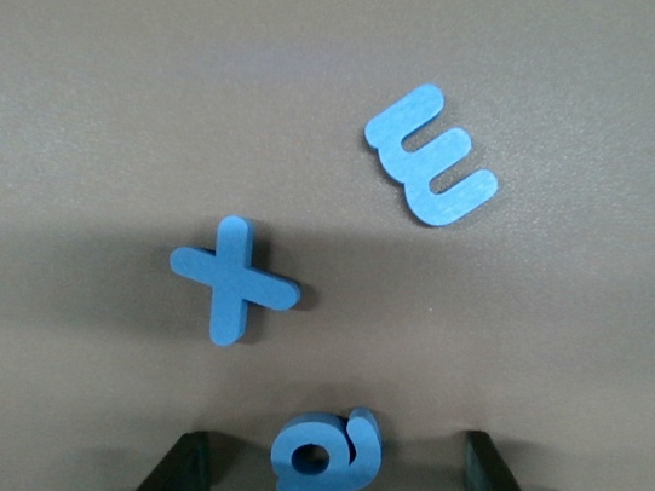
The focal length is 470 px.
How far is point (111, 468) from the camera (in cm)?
14.7
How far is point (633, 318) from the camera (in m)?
0.137
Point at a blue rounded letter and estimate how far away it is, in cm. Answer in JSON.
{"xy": [326, 456], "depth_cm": 14.5}
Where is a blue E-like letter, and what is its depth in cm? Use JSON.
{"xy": [435, 156], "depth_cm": 12.9}
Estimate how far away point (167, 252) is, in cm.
14.0
